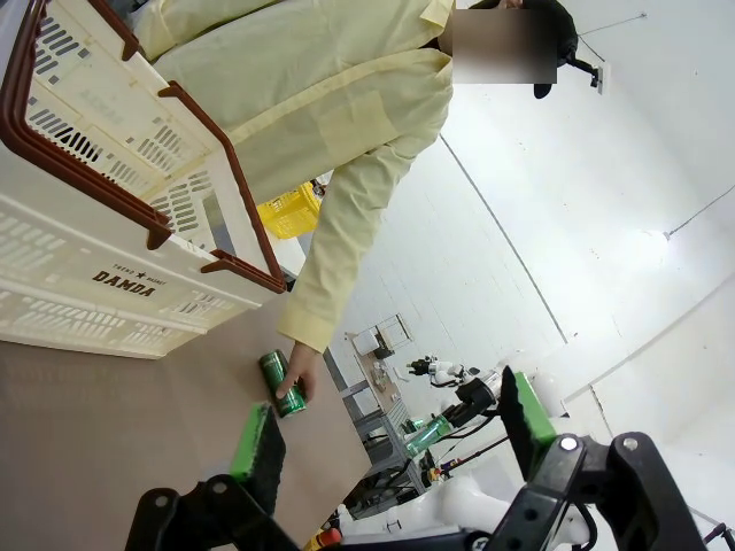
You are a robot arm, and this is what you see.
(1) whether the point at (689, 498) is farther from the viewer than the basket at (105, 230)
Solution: yes
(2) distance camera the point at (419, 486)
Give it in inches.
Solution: roughly 99.5 inches
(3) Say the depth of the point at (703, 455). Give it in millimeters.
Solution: roughly 2948 millimeters
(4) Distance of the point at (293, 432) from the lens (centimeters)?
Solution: roughly 78.7 centimeters
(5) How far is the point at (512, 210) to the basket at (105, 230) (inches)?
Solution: roughly 182.1 inches
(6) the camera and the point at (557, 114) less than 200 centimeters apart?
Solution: no
